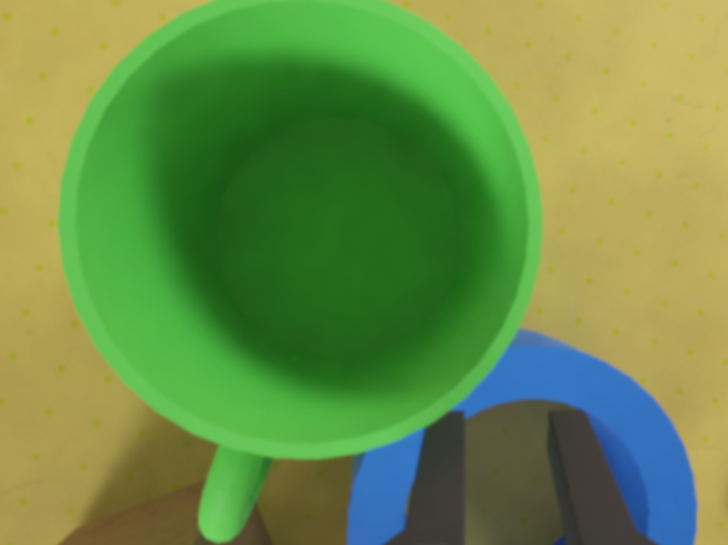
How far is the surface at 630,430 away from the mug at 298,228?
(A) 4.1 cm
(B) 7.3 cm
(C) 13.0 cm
C
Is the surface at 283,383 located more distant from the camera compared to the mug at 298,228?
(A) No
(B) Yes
A
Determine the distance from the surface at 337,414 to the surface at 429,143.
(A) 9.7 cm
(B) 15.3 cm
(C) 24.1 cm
A
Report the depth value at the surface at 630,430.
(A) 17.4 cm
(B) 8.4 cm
A
